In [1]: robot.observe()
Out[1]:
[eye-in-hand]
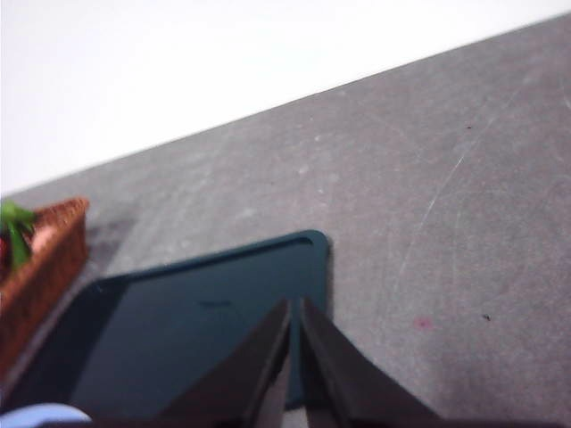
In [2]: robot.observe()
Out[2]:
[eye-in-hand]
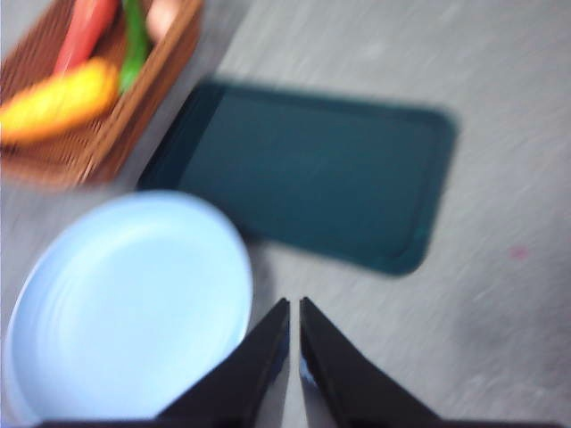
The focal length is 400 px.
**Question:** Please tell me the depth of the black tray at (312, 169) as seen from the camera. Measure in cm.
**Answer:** Roughly 35.8 centimeters.

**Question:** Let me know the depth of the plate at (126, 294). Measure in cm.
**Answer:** Roughly 34.2 centimeters.

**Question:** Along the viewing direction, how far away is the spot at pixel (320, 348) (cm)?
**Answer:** Roughly 8.8 centimeters.

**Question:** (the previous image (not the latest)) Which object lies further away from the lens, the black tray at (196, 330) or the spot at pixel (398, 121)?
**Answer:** The spot at pixel (398, 121).

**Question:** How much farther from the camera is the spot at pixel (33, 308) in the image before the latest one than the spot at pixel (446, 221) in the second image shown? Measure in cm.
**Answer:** 8.4 centimeters.

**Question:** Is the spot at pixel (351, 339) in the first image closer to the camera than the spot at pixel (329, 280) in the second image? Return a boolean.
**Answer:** True

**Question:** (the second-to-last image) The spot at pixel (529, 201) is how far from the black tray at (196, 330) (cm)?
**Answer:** Roughly 27.5 centimeters.

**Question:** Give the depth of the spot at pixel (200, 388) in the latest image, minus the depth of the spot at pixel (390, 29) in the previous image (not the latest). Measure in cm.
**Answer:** -56.4 centimeters.

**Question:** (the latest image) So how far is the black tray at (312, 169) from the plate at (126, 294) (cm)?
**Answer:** Roughly 19.3 centimeters.

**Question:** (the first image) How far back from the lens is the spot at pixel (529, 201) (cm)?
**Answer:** Roughly 31.0 centimeters.

